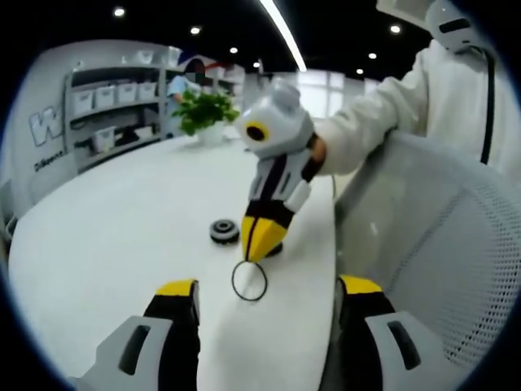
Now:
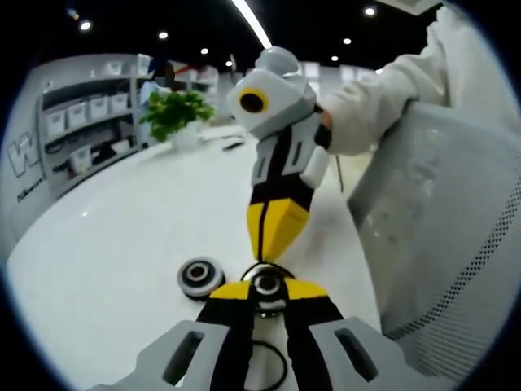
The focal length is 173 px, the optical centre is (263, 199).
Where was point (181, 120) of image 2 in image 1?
[209, 119]
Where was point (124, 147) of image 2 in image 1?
[147, 133]
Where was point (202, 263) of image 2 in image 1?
[227, 225]
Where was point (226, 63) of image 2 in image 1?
[254, 64]
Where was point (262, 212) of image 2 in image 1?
moved
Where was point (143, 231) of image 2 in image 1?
[179, 205]
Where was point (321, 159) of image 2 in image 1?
moved
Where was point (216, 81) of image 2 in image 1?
[243, 81]
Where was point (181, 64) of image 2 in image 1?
[210, 60]
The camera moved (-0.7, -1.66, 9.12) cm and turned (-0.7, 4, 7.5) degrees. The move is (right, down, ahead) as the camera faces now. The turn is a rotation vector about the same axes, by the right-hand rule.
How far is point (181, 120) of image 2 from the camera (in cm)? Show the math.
In image 1: (209, 119)
Lens distortion: too large to triangulate
Depth: about 62.9 cm
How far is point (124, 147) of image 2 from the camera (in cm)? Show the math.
In image 1: (147, 133)
Lens distortion: too large to triangulate
Depth: about 178.8 cm
